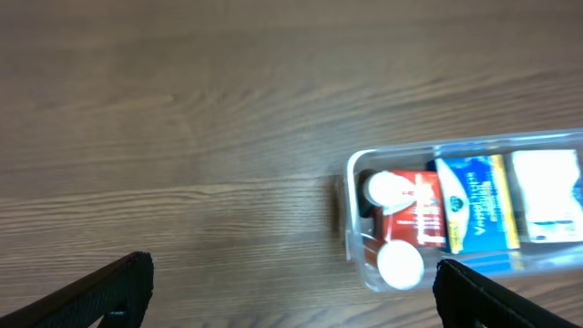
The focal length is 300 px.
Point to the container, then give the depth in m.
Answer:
(353, 173), 0.282 m

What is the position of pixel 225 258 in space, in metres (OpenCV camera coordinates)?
(-0.080, 0.112, 0.353)

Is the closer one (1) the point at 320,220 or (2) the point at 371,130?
(1) the point at 320,220

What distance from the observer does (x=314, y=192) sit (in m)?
0.372

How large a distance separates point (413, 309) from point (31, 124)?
0.525 meters

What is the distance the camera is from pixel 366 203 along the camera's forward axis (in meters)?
0.285

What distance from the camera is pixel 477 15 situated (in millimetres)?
428

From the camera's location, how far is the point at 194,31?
1.313 feet

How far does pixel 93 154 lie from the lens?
365 mm

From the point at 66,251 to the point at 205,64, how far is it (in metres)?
0.284

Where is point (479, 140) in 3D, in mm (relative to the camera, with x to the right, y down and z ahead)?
(185, -24, 290)

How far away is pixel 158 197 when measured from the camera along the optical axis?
36.1 cm

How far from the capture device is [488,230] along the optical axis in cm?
34.1

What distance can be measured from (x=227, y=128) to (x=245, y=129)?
0.023 meters

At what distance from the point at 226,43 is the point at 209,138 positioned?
134 mm

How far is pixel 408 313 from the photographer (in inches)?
13.94

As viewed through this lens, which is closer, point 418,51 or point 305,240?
point 305,240

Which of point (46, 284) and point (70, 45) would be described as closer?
point (46, 284)
